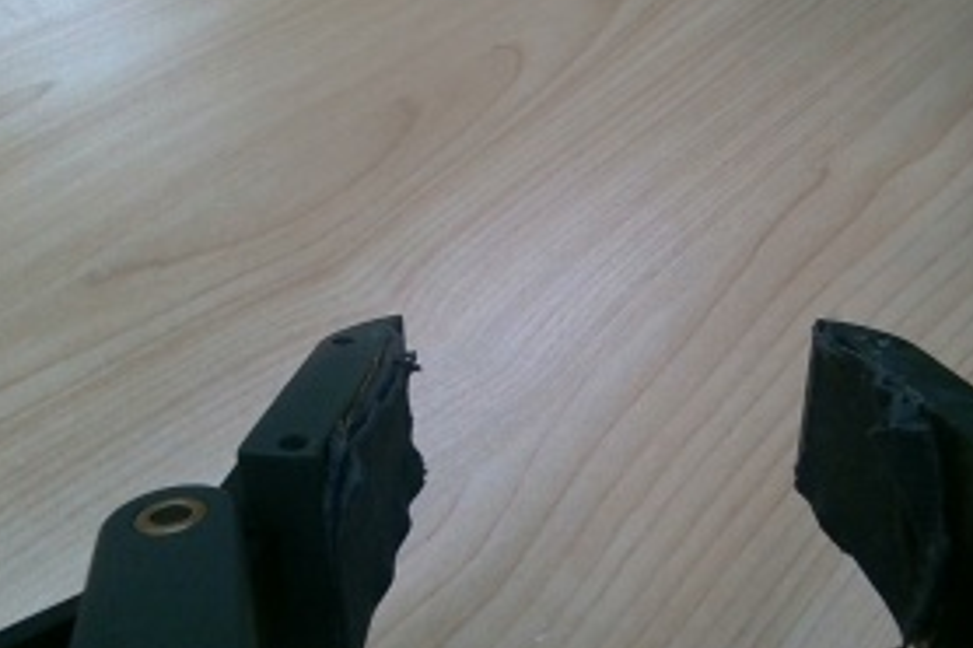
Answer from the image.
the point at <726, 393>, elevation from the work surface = 0.0 cm
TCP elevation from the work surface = 7.1 cm
